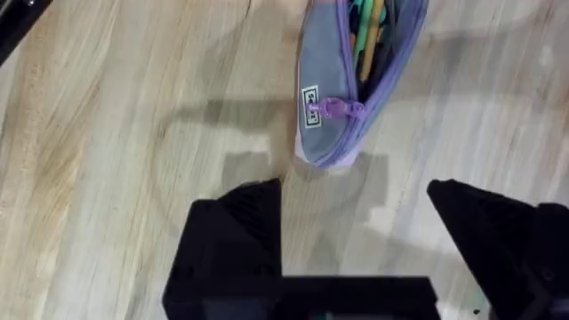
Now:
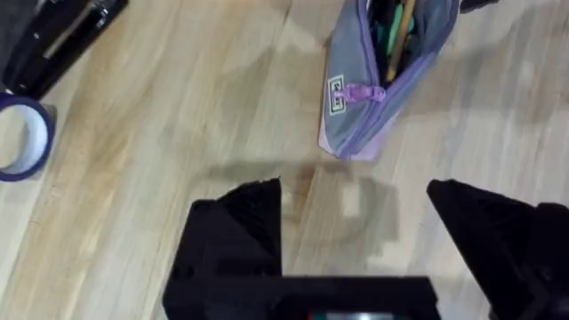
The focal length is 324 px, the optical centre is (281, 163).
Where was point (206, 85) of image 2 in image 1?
[162, 87]
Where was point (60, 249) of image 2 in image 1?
[15, 271]
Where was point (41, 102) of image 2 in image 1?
out of view
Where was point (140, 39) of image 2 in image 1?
[80, 33]
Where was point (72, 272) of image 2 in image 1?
[32, 293]
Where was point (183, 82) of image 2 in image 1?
[135, 83]
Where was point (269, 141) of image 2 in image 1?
[236, 148]
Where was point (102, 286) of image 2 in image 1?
[67, 306]
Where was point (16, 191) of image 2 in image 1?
out of view
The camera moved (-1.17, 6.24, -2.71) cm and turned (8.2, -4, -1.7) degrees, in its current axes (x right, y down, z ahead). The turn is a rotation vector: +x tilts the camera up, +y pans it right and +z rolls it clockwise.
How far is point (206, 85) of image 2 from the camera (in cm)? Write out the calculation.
Same point in image 1: (162, 87)
Lens distortion: small
With the camera's turn undone = (162, 87) rotated by (-8.2, 4, 1.7) degrees = (191, 133)
Shift in y = 133 - 85 = 48 px
Pixels from centre = 133 - 163 = -30 px
Depth = (focal length * move down - pixels from centre * move ahead) / shift = (324 * 6.24 - (-30) * (-2.71)) / 48 = (2021.76 - 81.3) / 48 = 1940.46 / 48 = 40.4 cm
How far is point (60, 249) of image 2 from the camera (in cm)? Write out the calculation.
Same point in image 1: (15, 271)
Lens distortion: small
With the camera's turn undone = (15, 271) rotated by (-8.2, 4, 1.7) degrees = (34, 310)
Shift in y = 310 - 249 = 61 px
Pixels from centre = 310 - 163 = 147 px
Depth = (focal length * move down - pixels from centre * move ahead) / shift = (324 * 6.24 - 147 * (-2.71)) / 61 = (2021.76 - (-398.37)) / 61 = 2420.13 / 61 = 39.7 cm
